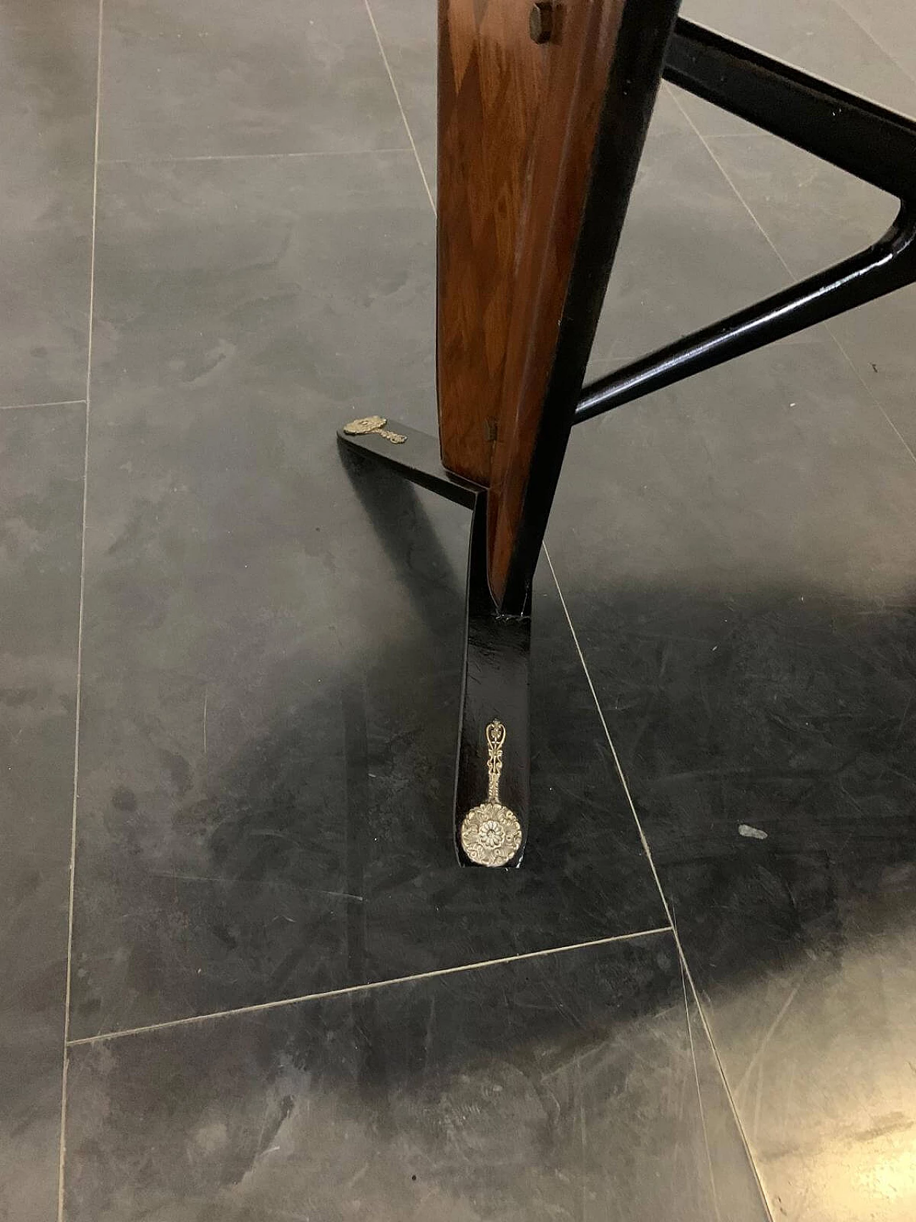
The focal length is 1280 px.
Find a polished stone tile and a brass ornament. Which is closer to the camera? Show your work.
Polished stone tile: pixel (293, 618), depth ≈ 162.1 cm
Brass ornament: pixel (491, 815), depth ≈ 141.4 cm
Comparison: 141.4 < 162.1
Closer: brass ornament
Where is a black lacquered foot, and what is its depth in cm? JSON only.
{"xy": [484, 665], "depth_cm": 150.7}
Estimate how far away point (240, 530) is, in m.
1.696
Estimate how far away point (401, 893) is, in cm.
142.4
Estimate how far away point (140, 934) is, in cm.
138.8
